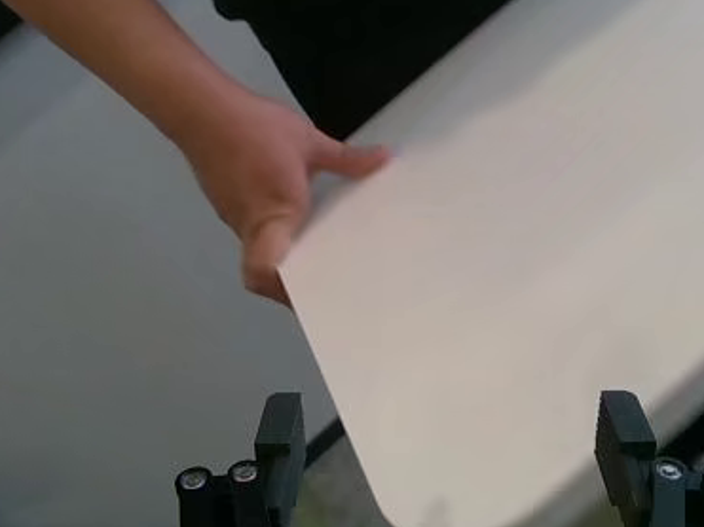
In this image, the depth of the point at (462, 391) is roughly 297 mm.
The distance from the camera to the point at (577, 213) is 327 mm.
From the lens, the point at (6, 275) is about 1277 mm away.
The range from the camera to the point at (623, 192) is 318 mm.
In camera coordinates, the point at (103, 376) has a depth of 1406 mm.
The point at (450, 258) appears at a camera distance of 369 mm.
